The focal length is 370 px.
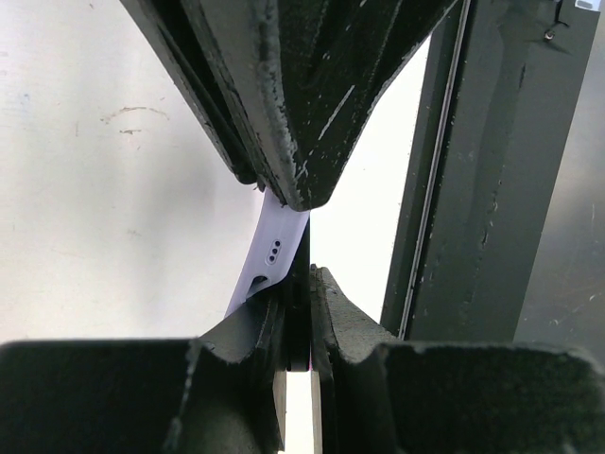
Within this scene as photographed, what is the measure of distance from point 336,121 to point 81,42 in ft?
0.870

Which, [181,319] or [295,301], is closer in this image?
[295,301]

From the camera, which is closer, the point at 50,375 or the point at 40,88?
the point at 50,375

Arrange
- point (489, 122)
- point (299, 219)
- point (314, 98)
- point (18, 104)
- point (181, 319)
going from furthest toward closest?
point (489, 122), point (181, 319), point (18, 104), point (299, 219), point (314, 98)

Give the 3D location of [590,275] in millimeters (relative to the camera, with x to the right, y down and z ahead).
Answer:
(316, 50, 403)

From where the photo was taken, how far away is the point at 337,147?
0.085 meters

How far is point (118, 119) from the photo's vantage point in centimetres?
27.3

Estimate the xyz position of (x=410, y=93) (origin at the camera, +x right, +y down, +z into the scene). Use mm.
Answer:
(93, -118, 317)

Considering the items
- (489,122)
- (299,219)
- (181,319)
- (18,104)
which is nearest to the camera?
(299,219)

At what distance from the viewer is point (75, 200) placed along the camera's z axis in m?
0.278

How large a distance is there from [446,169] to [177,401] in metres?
0.349

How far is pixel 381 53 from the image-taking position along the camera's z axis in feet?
0.246

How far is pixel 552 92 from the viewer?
34.1 centimetres

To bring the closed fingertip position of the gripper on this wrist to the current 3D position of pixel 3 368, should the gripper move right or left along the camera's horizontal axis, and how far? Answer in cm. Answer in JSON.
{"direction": "left", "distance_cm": 2.7}

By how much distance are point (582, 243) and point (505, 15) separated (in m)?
0.247

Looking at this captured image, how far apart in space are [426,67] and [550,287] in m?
0.268

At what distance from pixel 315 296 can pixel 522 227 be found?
33.8cm

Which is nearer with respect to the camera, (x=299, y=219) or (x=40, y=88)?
(x=299, y=219)

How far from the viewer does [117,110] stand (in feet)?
0.891

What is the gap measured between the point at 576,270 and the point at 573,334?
77 mm

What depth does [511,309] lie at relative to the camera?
0.388m

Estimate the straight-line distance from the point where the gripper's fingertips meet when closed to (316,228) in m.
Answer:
0.175

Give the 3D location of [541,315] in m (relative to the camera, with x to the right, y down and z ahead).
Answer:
(0.259, 0.092, 0.399)

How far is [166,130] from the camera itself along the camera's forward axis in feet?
0.924

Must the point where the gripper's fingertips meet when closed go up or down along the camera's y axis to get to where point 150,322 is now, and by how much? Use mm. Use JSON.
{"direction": "down", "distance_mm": 59}

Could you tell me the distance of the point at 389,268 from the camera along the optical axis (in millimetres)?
349

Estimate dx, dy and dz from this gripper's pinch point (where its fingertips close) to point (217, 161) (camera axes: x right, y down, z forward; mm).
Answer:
(-68, -73, 145)
